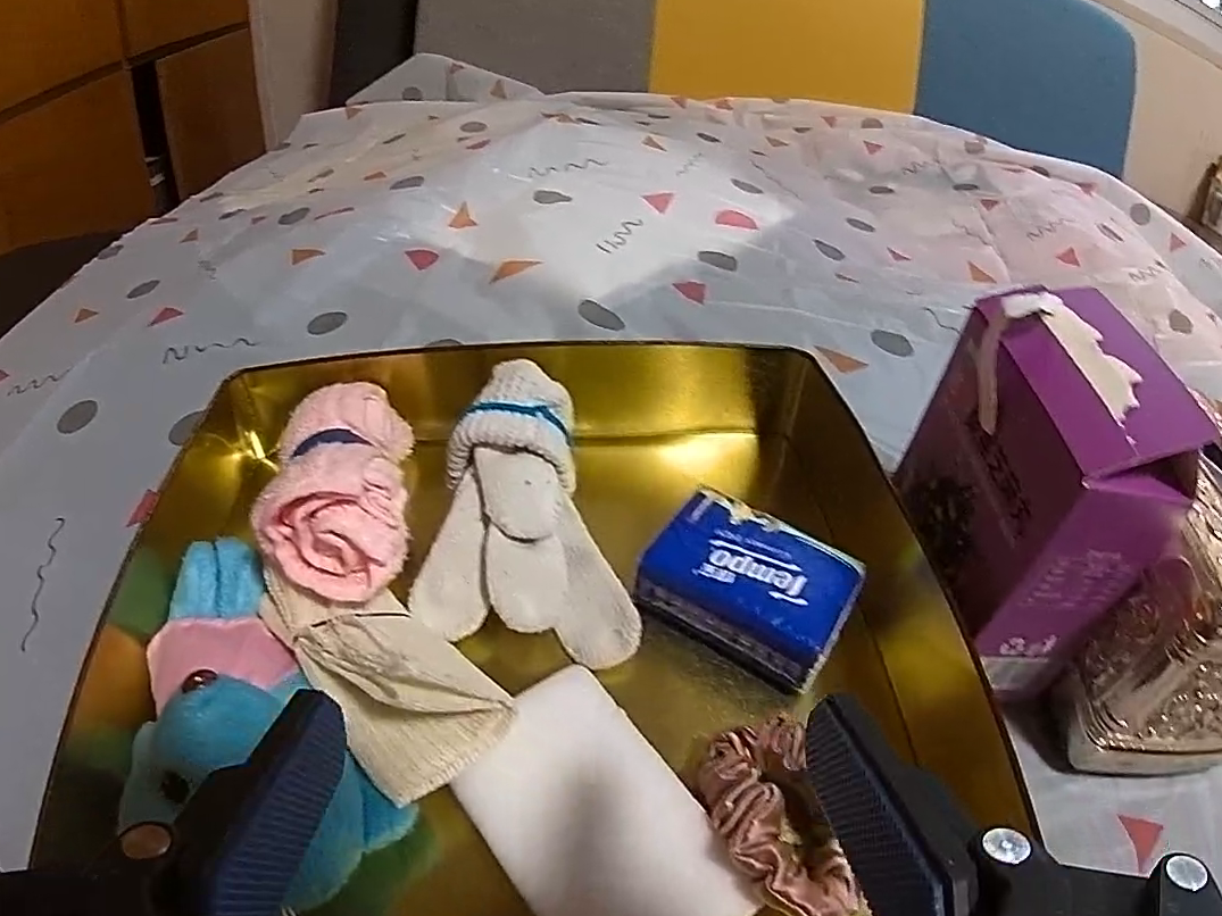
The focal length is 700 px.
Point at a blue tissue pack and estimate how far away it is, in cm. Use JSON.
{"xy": [726, 572], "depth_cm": 23.8}
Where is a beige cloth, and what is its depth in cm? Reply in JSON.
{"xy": [423, 709], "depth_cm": 17.9}
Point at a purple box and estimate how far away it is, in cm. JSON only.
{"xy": [1042, 519], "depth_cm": 17.7}
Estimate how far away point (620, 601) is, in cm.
24.0
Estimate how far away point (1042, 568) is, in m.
0.180
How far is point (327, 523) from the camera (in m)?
0.209
